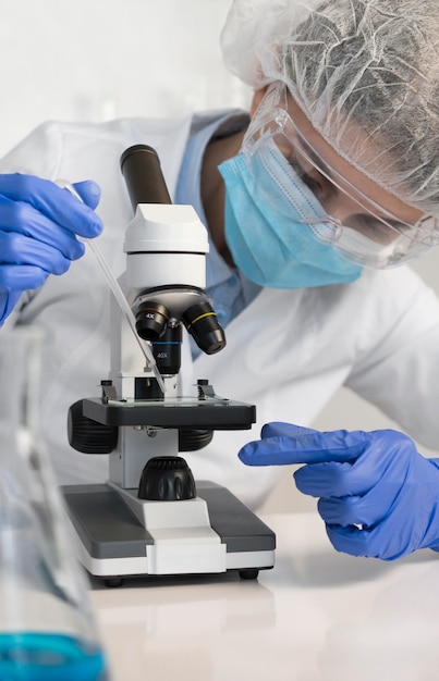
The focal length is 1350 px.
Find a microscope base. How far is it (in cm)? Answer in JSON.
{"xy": [167, 547], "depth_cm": 103.5}
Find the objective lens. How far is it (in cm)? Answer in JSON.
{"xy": [205, 327], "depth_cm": 105.1}
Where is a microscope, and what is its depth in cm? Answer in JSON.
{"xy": [160, 419], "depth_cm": 103.7}
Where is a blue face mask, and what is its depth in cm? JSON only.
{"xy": [277, 227], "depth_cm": 134.8}
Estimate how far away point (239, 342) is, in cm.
146.0
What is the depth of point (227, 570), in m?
1.056
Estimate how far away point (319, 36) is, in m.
1.253
